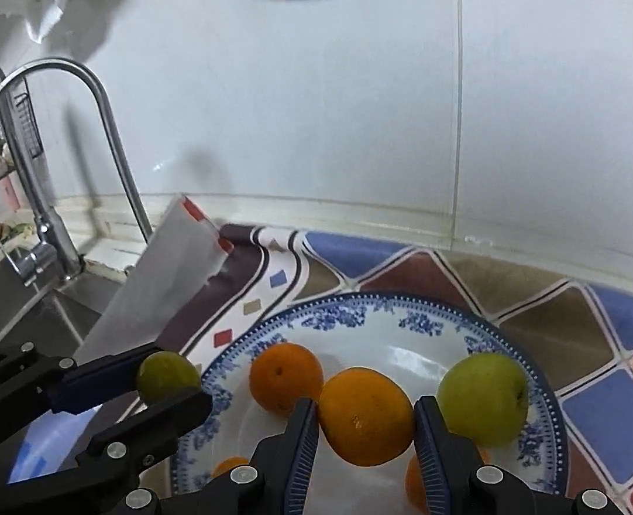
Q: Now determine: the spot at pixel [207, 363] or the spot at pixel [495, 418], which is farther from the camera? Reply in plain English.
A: Ranking the spot at pixel [207, 363] and the spot at pixel [495, 418] by depth, the farther comes out as the spot at pixel [207, 363].
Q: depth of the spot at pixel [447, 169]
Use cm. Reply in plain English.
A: The estimated depth of the spot at pixel [447, 169] from the camera is 23.0 cm.
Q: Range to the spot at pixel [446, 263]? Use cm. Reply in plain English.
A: In this image, the depth of the spot at pixel [446, 263] is roughly 23.6 cm.
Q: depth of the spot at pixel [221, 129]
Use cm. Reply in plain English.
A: The estimated depth of the spot at pixel [221, 129] from the camera is 30.3 cm.
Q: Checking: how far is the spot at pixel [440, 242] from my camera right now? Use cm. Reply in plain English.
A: Judging by eye, the spot at pixel [440, 242] is 25.1 cm from the camera.
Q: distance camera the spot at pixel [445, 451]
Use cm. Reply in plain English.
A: The depth of the spot at pixel [445, 451] is 8.1 cm.
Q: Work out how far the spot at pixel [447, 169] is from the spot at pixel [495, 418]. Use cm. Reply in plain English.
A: The straight-line distance between the spot at pixel [447, 169] and the spot at pixel [495, 418] is 16.3 cm.
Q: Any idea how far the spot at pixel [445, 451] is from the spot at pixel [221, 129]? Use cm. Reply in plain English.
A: The distance separating the spot at pixel [445, 451] and the spot at pixel [221, 129] is roughly 30.2 cm.
